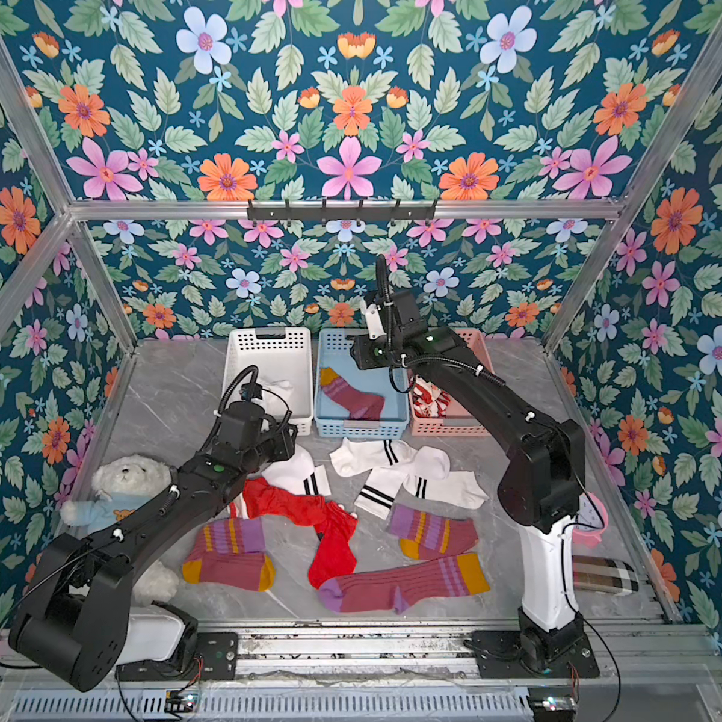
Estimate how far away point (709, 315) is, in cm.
76.7
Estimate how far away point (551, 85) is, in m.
0.783
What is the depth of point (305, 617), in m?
0.810
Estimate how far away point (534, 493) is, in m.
0.536
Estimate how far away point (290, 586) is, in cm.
83.0
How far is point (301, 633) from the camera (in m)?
0.780
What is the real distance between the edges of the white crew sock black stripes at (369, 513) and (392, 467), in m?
0.111
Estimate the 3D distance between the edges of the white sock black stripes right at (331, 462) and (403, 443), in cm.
16.8
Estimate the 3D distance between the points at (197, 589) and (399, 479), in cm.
46.2
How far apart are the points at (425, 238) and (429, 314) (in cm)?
23.3
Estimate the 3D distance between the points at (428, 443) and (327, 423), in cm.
24.1
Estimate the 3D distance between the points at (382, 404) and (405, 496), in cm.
23.8
